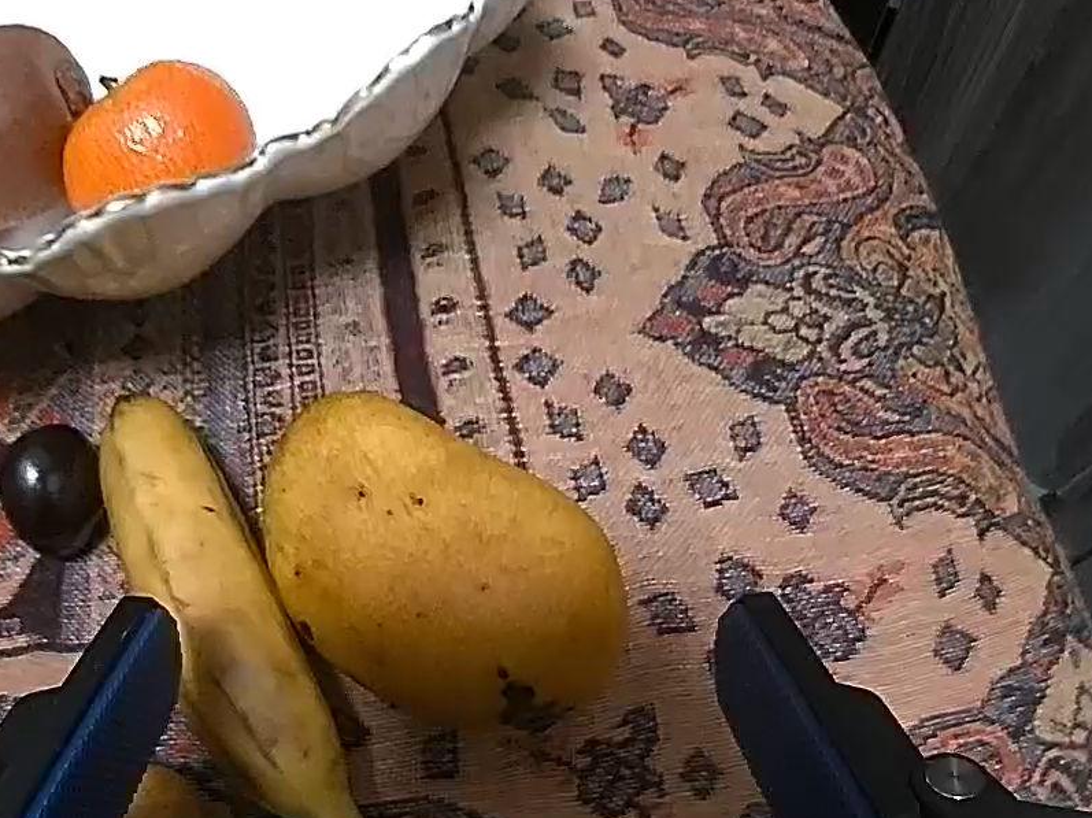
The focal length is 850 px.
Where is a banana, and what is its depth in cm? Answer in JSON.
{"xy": [185, 548], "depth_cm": 14.7}
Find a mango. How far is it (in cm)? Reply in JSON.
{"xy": [429, 567], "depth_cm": 13.6}
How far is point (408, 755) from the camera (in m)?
0.152
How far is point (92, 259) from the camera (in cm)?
14.1
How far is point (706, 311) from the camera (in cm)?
20.1
